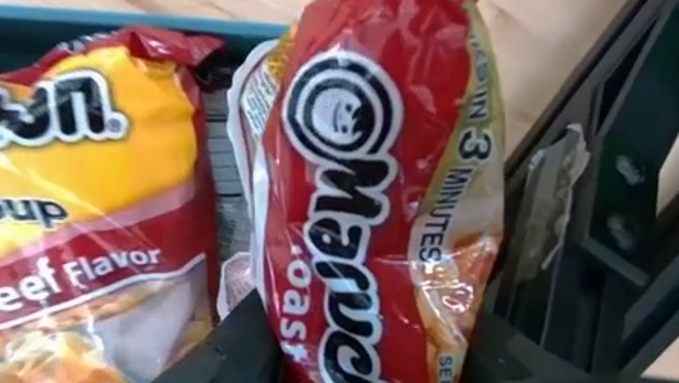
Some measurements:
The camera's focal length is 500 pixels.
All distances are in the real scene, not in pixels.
The spot at pixel (392, 154) lies at a distance from the spot at pixel (183, 8) of about 13 cm.
The spot at pixel (324, 293) lies at a distance from the spot at pixel (321, 160) of about 2 cm.
The spot at pixel (539, 125) lies at a distance from the red Maruchan packet at pixel (391, 199) of about 12 cm.
The spot at pixel (337, 128) lies at a distance from the spot at pixel (667, 370) of about 19 cm.
Looking through the camera, the red Maruchan packet at pixel (391, 199) is about 7 cm away.
Of the spot at pixel (321, 160) and the spot at pixel (183, 8), the more distant from the viewpoint is the spot at pixel (183, 8).
